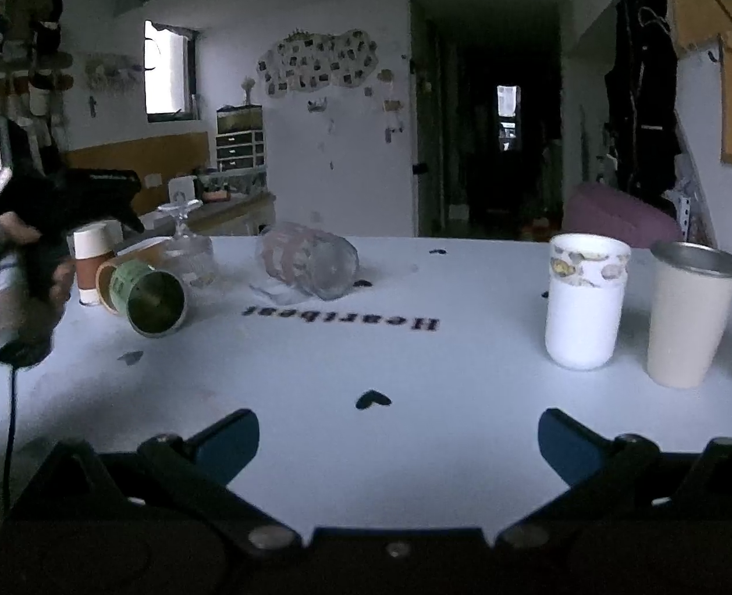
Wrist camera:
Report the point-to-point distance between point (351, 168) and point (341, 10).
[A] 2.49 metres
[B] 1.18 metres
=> B
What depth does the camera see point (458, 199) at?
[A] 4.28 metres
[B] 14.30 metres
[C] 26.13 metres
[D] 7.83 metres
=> A
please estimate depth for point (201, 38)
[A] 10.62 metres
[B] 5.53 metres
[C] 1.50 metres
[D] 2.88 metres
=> D
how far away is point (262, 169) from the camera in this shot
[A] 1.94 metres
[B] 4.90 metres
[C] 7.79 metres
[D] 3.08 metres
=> D
